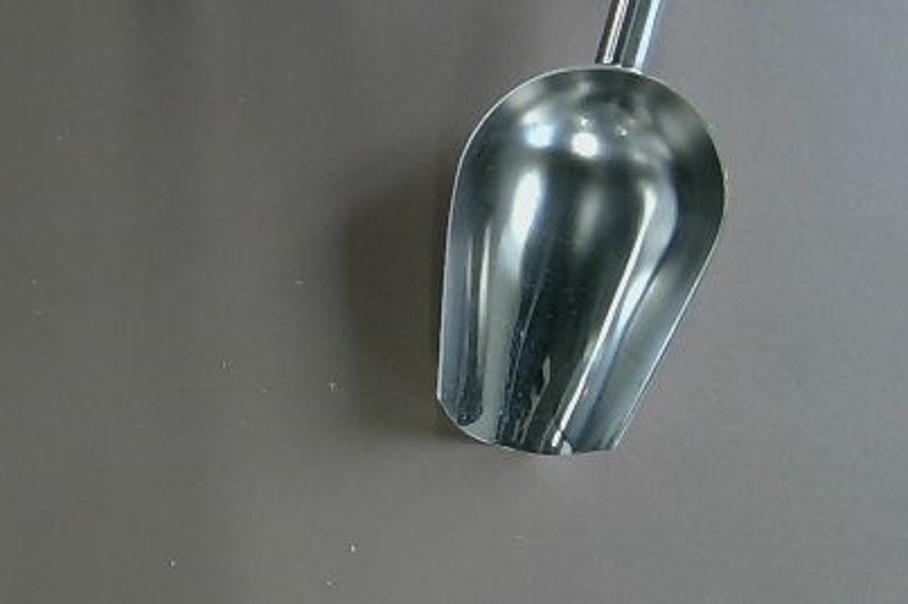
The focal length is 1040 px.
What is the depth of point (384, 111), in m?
0.419
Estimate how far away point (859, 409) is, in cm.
40.6
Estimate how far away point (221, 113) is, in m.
0.420
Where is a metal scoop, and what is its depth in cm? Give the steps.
Location: (589, 192)
Edge pixels: (505, 97), (721, 169)
Apparent size = √((721 − 505)² + (169 − 97)²) = 228 px
Actual size ≈ 8.0 cm
Distance = focal length × actual size ÷ apparent size = 1040 × 8.0 ÷ 228 = 36.5 cm
